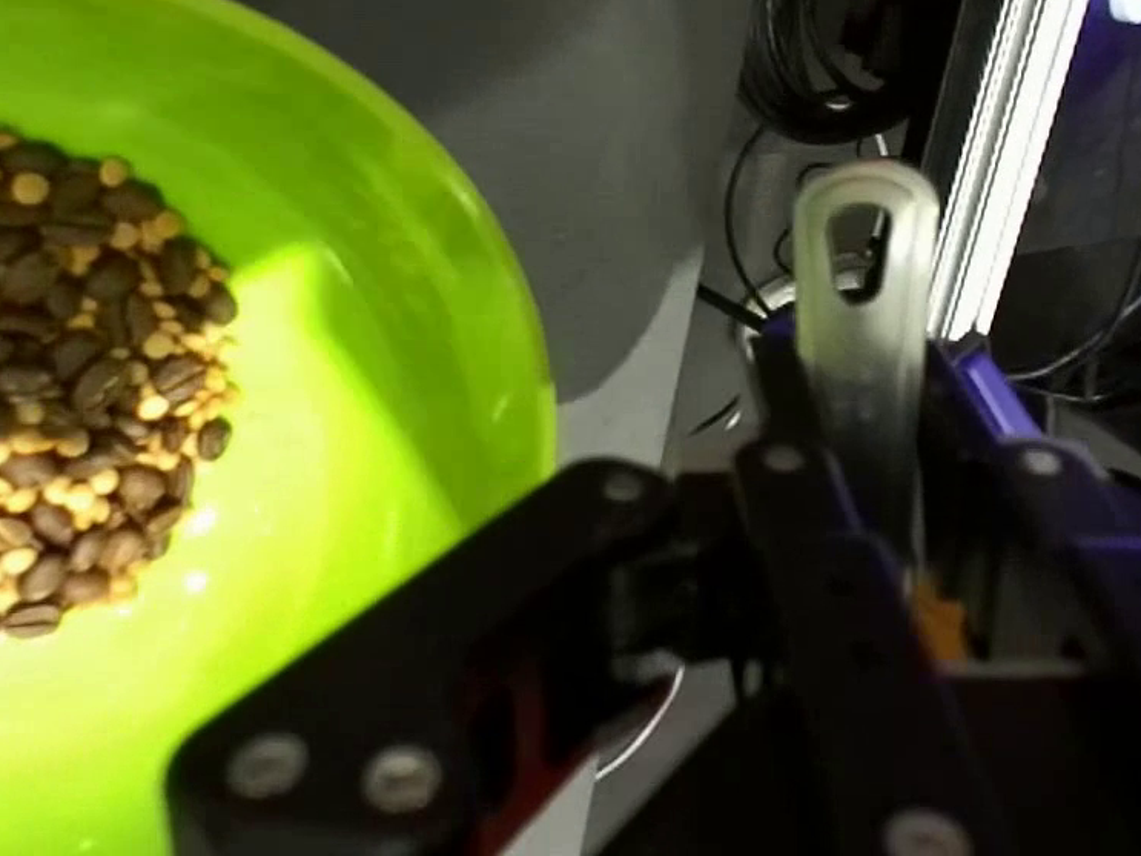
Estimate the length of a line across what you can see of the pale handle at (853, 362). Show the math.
True size ≈ 1.7 cm
Endpoints: (798, 359), (925, 366)
Apparent size = sqrt((925 - 798)^2 + (366 - 359)^2) = 127 px
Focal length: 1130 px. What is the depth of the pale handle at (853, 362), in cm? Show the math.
Depth = focal length * true size / apparent size = 1130 * 1.7 / 127 = 15.1 cm
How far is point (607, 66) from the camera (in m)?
0.289
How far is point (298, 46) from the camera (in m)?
0.143
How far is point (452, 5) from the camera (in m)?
0.256
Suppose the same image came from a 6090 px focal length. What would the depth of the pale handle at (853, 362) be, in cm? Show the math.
Depth = focal length * true size / apparent size = 6090 * 1.7 / 127 = 81.5 cm
